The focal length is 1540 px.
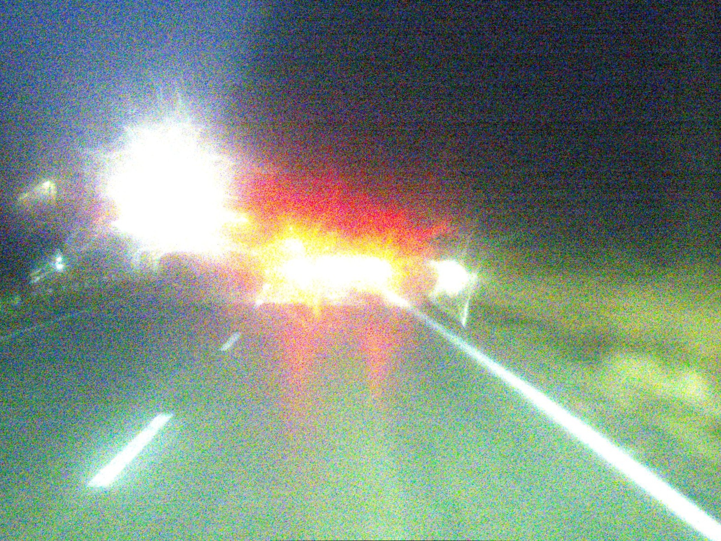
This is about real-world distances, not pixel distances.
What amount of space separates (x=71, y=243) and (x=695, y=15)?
53.0 feet

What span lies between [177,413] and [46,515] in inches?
187

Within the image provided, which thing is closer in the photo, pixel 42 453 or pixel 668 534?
pixel 668 534

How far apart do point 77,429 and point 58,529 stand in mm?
4417

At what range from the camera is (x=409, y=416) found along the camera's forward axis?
13205 mm

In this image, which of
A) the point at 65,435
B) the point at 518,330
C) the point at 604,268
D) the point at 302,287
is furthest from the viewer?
the point at 604,268

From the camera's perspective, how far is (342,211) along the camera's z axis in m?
29.5

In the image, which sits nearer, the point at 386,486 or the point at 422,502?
the point at 422,502

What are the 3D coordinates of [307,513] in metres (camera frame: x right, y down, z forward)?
(-0.30, 1.35, 8.64)

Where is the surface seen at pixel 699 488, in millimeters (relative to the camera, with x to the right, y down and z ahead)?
(2052, 1311, 9324)

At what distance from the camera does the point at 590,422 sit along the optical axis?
1299 cm

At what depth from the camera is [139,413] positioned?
1324 centimetres

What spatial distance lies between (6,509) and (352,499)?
79.0 inches

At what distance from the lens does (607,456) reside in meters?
11.1

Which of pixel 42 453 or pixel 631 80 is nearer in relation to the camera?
pixel 42 453

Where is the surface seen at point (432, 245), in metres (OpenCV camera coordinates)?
(1.37, -0.48, 29.47)

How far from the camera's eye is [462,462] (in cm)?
1066

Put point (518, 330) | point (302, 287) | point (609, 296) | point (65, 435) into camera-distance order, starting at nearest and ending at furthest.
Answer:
point (65, 435)
point (518, 330)
point (609, 296)
point (302, 287)

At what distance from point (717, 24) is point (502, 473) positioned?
15460mm

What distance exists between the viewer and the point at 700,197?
78.5 ft

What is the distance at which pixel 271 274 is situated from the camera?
2936cm

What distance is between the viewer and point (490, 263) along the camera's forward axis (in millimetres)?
36160

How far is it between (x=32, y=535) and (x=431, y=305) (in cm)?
2157
